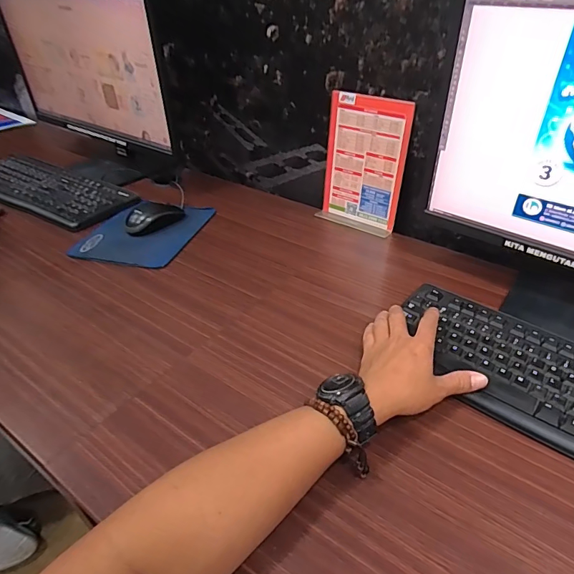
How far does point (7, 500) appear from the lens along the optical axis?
81.4cm

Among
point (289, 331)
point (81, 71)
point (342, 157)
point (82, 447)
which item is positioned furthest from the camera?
point (81, 71)

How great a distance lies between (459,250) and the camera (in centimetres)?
70.8

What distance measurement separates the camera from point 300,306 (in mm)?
582

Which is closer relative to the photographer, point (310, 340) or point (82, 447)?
point (82, 447)

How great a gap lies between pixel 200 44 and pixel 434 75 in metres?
0.490

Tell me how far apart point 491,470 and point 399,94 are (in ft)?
1.802

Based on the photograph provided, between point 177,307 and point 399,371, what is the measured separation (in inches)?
12.78

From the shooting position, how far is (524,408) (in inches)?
15.87

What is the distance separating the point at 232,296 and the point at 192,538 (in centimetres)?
35.5

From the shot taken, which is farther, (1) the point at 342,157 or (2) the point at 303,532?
(1) the point at 342,157

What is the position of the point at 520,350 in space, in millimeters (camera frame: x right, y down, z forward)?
(273, 74, 460)

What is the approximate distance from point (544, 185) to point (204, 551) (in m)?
0.512

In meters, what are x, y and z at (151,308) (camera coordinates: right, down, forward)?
(-0.183, 0.031, 0.582)

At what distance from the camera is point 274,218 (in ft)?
2.647

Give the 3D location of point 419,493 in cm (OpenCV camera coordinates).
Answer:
(11.9, 18.6, 35.5)

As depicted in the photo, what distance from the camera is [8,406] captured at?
1.511 feet

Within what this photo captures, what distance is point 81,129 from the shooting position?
3.518ft

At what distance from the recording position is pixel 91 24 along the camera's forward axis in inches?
32.39

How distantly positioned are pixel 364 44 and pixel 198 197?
0.408 meters

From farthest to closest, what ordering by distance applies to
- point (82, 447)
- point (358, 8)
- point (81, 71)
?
point (81, 71) > point (358, 8) > point (82, 447)

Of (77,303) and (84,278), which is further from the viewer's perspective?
(84,278)

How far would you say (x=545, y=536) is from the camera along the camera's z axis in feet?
1.039
